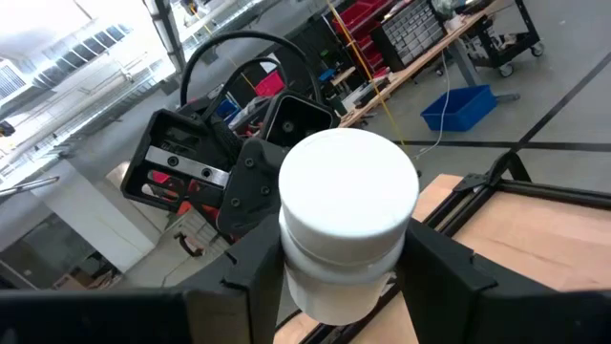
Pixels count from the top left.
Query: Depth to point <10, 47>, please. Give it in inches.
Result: Around 113.7 inches.
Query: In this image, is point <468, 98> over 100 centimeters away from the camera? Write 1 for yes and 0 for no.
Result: 1
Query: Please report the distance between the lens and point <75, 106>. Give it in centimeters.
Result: Maybe 373.1 centimeters.
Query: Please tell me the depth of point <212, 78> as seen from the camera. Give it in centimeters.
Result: That's 470.3 centimeters.
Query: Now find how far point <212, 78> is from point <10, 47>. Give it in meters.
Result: Somewhere around 2.277 meters.
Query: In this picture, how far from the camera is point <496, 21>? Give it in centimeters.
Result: Maybe 309.3 centimeters.
